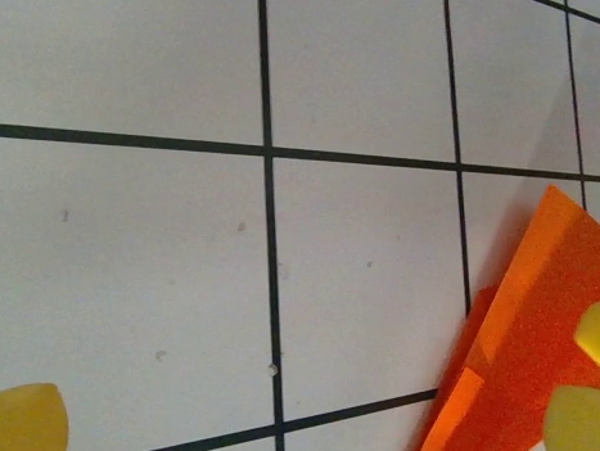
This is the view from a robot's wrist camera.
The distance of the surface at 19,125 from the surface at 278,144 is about 86mm.
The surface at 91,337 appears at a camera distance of 152mm.
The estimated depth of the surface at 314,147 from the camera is 199mm.
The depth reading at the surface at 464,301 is 233mm.
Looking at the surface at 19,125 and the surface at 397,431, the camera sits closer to the surface at 19,125.
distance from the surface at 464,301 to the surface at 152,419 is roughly 145mm
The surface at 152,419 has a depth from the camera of 159mm.
